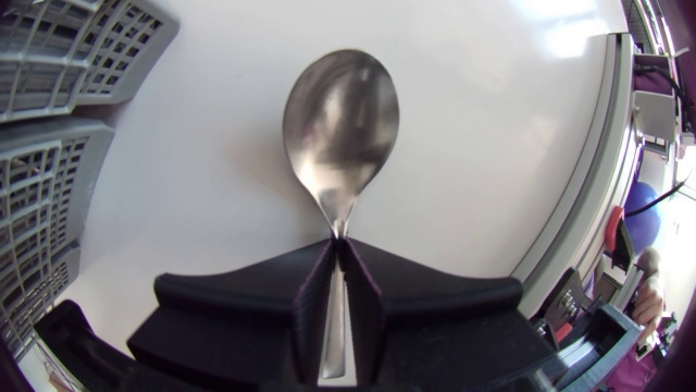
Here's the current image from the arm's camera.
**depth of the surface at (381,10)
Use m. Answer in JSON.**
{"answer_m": 0.091}

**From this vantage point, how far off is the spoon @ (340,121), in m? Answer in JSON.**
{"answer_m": 0.088}

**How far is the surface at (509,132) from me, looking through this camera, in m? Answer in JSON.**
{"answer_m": 0.112}

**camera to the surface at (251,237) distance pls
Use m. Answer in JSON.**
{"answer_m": 0.108}

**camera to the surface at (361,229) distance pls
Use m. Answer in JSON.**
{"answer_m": 0.114}

